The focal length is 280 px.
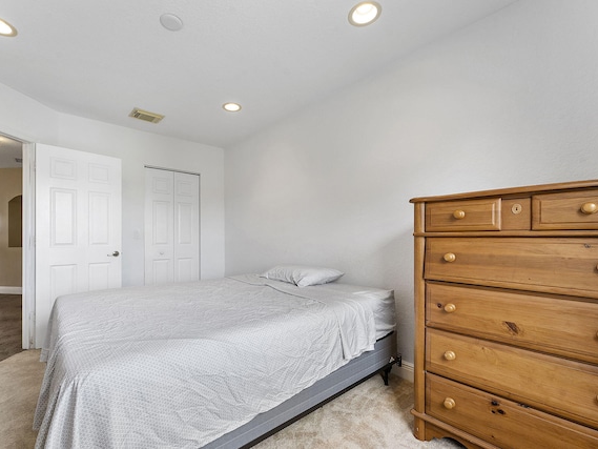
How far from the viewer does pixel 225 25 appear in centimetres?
186

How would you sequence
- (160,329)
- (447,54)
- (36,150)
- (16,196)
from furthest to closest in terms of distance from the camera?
1. (16,196)
2. (36,150)
3. (447,54)
4. (160,329)

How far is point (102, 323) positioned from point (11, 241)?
644cm

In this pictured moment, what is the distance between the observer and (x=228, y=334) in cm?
128

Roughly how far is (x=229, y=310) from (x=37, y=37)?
2320 millimetres

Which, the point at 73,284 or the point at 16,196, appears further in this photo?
the point at 16,196

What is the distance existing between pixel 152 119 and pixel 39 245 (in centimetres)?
180

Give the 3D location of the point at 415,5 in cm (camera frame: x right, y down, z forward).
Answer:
(71, -135, 179)

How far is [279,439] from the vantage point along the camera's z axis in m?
1.55

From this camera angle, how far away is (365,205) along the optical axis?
2543 mm

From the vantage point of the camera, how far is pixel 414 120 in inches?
88.5

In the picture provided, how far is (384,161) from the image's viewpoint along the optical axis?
243 cm

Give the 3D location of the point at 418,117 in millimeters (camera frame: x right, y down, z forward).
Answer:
(915, -825, 2225)

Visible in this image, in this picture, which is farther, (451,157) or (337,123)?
(337,123)

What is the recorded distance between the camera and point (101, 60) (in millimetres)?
2143

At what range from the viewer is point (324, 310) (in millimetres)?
1712

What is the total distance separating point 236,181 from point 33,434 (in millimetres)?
3247

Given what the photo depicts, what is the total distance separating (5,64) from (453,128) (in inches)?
139

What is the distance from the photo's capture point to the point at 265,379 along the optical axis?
133 centimetres

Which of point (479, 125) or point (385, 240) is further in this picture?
point (385, 240)

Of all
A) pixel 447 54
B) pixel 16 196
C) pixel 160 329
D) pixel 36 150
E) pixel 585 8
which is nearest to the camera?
pixel 160 329

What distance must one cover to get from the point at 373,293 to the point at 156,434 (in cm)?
155

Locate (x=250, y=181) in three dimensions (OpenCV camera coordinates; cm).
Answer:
(-68, -60, 389)
